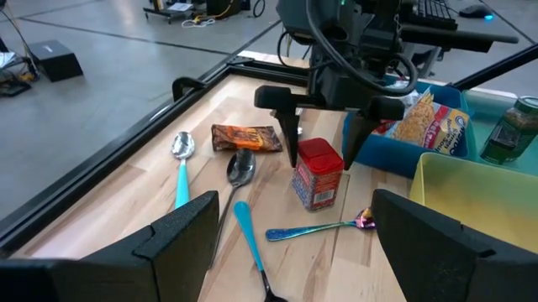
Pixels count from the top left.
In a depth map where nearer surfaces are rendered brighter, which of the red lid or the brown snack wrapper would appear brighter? the red lid
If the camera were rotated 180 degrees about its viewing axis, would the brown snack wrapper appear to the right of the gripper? yes
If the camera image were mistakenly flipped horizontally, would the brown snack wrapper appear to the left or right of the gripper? right
